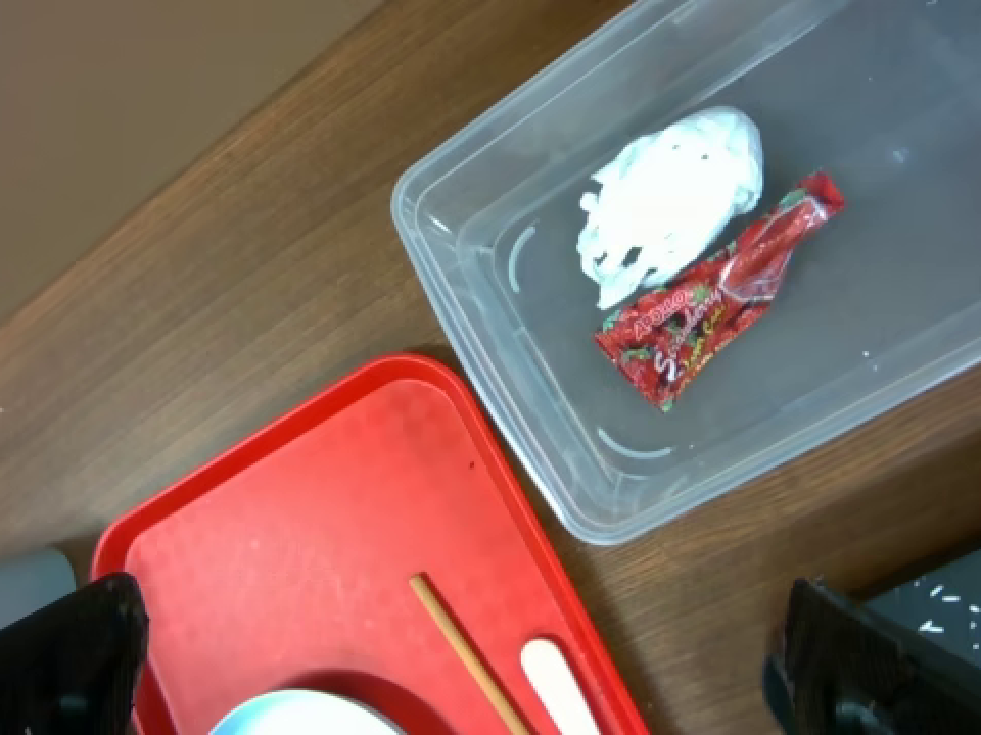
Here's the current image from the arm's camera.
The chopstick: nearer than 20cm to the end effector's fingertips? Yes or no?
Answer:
no
